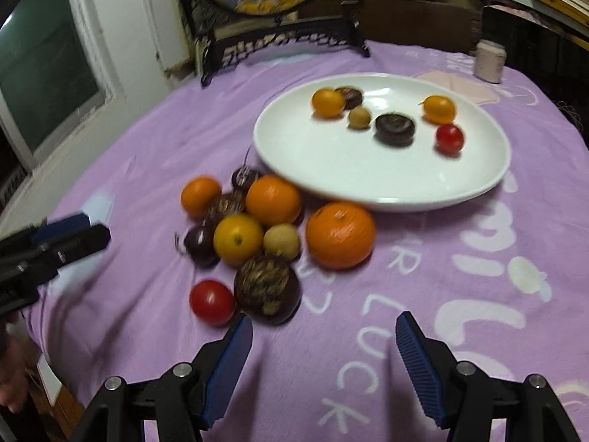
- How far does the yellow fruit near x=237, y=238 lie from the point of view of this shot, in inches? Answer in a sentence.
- Measured from the camera, the yellow fruit near x=237, y=238 is 6.3 inches away.
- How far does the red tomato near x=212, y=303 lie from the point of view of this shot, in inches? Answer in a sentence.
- Measured from the camera, the red tomato near x=212, y=303 is 5.7 inches away.
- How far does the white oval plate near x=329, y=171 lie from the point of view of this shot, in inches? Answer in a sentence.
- Measured from the camera, the white oval plate near x=329, y=171 is 8.8 inches away.
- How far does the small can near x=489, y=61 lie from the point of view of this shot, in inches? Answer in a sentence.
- Measured from the camera, the small can near x=489, y=61 is 13.7 inches away.
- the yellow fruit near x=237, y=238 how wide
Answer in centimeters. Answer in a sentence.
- The physical width of the yellow fruit near x=237, y=238 comes out to 3.5 centimeters.
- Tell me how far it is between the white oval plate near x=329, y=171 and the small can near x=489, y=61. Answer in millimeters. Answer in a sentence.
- Measured point to point, the white oval plate near x=329, y=171 and the small can near x=489, y=61 are 459 millimeters apart.
